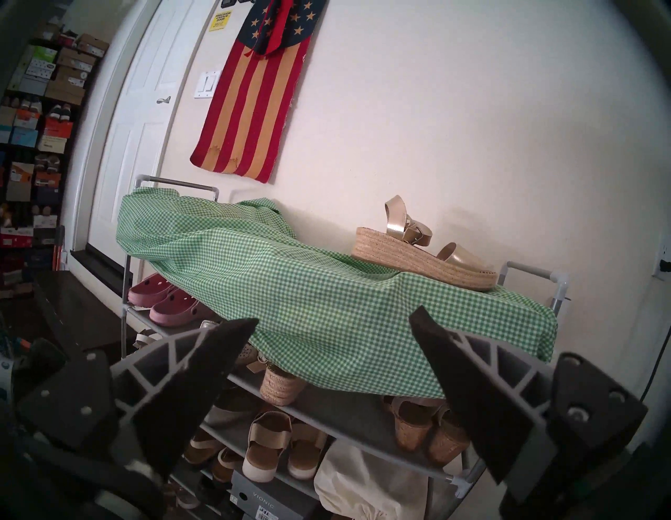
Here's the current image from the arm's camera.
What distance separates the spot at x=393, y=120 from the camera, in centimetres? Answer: 65
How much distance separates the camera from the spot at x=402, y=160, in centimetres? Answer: 65
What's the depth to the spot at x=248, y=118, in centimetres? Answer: 82
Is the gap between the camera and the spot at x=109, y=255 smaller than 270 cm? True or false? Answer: True
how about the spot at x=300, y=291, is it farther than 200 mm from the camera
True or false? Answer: True
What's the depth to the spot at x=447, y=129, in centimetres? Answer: 61
